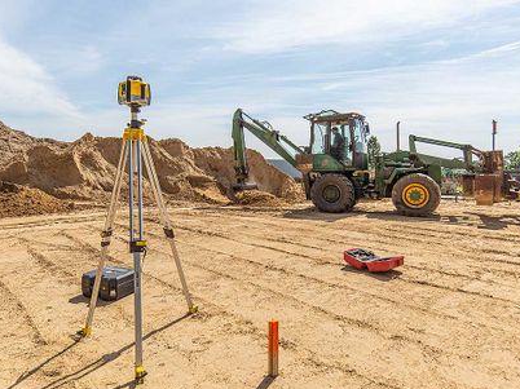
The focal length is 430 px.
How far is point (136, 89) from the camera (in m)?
3.797
